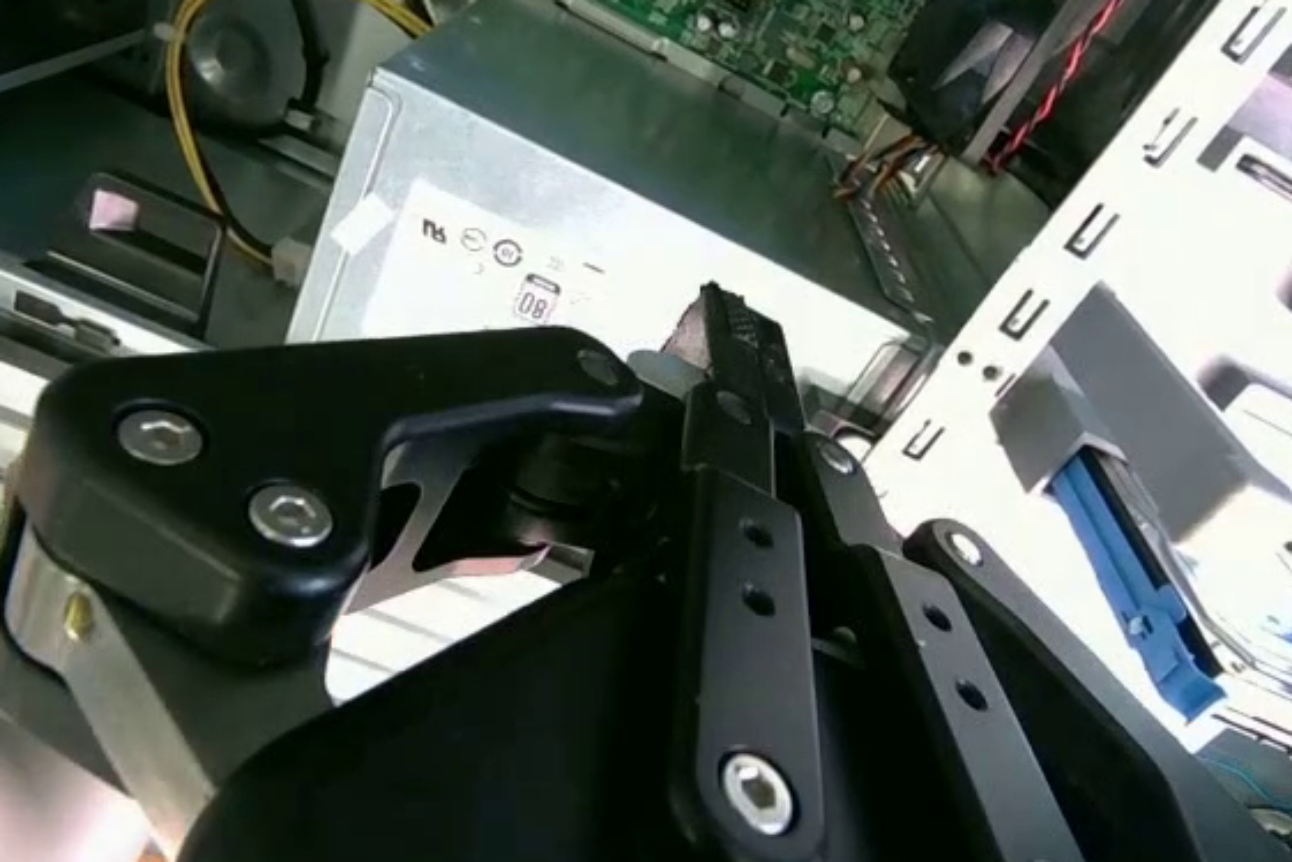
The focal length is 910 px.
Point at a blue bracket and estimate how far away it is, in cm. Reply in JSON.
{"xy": [1152, 614], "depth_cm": 29.9}
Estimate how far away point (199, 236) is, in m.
0.215
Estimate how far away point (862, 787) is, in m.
0.077
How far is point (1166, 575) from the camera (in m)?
0.306
